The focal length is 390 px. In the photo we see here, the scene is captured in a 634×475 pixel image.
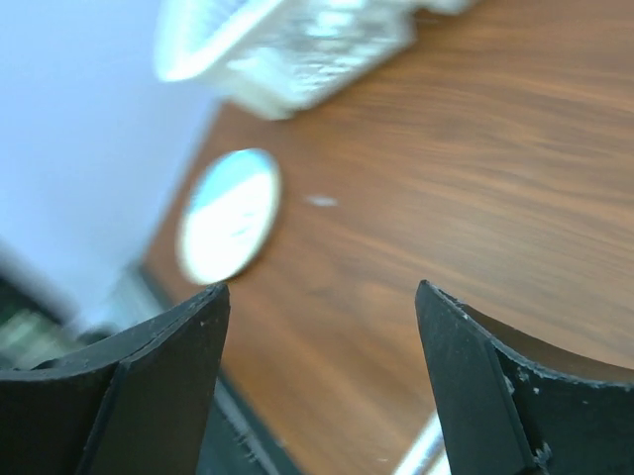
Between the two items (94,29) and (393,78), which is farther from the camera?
(94,29)

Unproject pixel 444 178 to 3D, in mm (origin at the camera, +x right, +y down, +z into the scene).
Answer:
(116, -63, 379)

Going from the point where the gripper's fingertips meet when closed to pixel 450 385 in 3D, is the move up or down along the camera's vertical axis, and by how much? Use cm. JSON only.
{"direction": "down", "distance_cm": 2.1}

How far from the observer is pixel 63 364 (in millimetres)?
72

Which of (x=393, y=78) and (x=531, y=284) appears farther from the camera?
(x=393, y=78)

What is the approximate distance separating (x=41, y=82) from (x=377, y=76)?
1.633 ft

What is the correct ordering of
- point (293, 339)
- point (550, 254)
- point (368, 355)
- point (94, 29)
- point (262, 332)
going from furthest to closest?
point (94, 29) > point (262, 332) > point (293, 339) > point (368, 355) > point (550, 254)

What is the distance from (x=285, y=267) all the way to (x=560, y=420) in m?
0.44

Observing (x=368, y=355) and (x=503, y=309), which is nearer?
(x=503, y=309)

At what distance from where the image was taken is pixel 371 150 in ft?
1.48

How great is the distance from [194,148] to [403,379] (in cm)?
59.7

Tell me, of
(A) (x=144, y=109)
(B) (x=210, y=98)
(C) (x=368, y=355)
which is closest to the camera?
(C) (x=368, y=355)

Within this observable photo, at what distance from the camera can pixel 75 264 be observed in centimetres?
70.2

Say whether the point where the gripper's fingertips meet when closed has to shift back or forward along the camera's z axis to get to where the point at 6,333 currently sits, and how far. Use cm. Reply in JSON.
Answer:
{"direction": "forward", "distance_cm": 5.1}

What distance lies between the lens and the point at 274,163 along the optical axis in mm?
563

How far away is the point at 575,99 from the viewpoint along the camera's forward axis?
12.64 inches

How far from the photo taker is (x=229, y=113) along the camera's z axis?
2.286 ft

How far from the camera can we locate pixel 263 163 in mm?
560

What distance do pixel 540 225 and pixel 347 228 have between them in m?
0.20

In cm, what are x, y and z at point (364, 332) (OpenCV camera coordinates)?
(3.8, 8.8, 38.5)

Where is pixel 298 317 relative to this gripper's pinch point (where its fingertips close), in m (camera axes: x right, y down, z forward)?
(-0.029, 0.066, 0.298)

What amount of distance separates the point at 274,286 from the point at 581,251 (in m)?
0.33

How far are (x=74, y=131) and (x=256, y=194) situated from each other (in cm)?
33.2

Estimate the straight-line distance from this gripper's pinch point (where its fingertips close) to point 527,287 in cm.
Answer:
22.2

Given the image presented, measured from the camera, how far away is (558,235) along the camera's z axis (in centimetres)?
30.0

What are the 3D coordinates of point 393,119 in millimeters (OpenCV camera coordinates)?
(78, -142, 443)

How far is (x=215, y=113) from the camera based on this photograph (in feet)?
2.40
